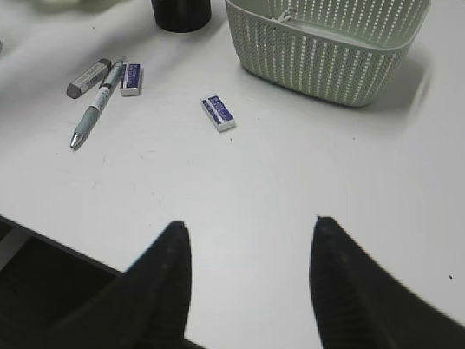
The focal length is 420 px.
### How far past the fingertips, in the pointing direction, is the pen seen at (94, 115) (m)? Round it. Just the number.
0.34

### left/right distance from the fingertips to the pen seen at (94, 115)
In m, please. Round it.
left: 0.16

